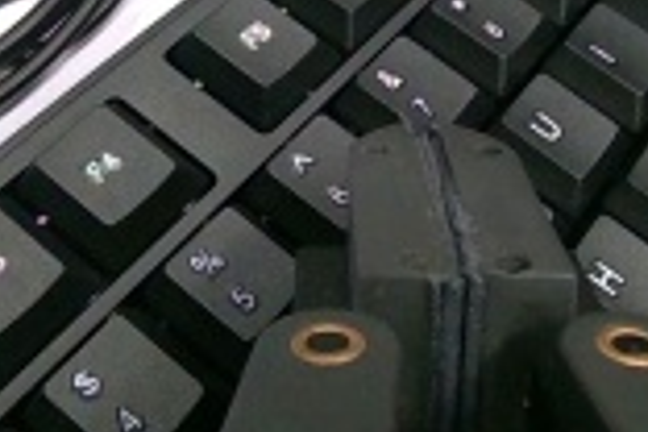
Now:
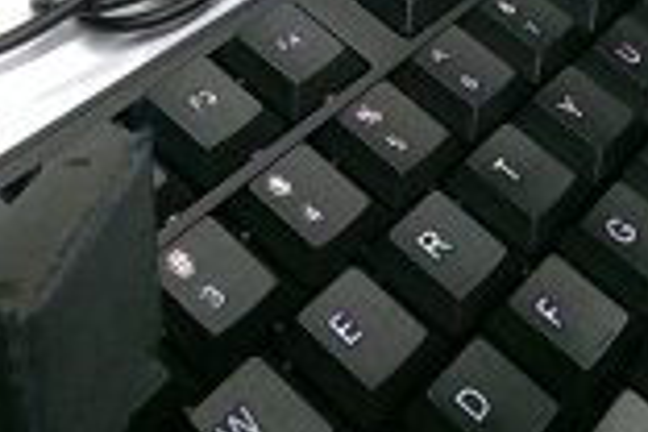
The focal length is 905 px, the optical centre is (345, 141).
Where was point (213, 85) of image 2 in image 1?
[0, 242]
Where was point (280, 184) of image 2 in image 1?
[86, 382]
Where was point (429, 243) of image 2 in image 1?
out of view
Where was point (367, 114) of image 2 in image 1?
[204, 260]
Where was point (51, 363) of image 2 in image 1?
on the gripper
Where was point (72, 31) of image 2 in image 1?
out of view
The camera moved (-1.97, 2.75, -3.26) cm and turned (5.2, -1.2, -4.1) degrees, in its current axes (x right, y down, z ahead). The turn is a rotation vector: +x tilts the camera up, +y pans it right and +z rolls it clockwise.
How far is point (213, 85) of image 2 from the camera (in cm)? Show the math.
Same point in image 1: (0, 242)
Lens distortion: small
With the camera's turn undone = (0, 242) rotated by (-5.2, 1.2, 4.1) degrees = (8, 300)
Disparity in y = 300 − 85 = 215 px
Pixels from centre = 300 − 141 = 159 px
Depth = (focal length × move down − pixels from centre × move ahead) ÷ disparity = (905 × 2.75 − 159 × (-3.26)) ÷ 215 = (2488.75 − (-518.34)) ÷ 215 = 3007.09 ÷ 215 = 14.0 cm
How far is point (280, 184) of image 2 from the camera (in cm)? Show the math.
Same point in image 1: (86, 382)
Lens distortion: small
With the camera's turn undone = (86, 382) rotated by (-5.2, 1.2, 4.1) degrees = (80, 451)
Disparity in y = 451 − 184 = 267 px
Pixels from centre = 451 − 141 = 310 px
Depth = (focal length × move down − pixels from centre × move ahead) ÷ disparity = (905 × 2.75 − 310 × (-3.26)) ÷ 267 = (2488.75 − (-1010.6)) ÷ 267 = 3499.35 ÷ 267 = 13.1 cm
